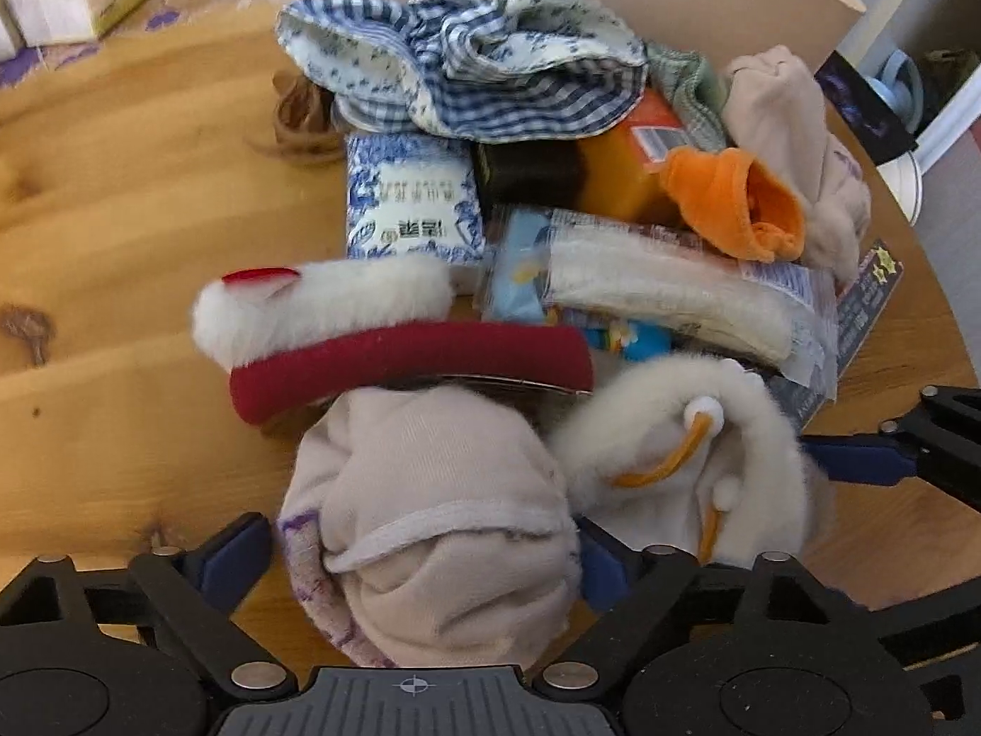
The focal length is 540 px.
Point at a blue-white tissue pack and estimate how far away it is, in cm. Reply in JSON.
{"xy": [409, 208], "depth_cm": 15.5}
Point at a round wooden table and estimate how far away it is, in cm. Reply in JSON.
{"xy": [27, 300], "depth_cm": 16.6}
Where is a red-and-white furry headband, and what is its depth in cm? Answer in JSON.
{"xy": [388, 350], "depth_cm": 12.8}
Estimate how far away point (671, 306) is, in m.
0.14
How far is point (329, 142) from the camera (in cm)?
18.5
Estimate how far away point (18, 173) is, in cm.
18.5
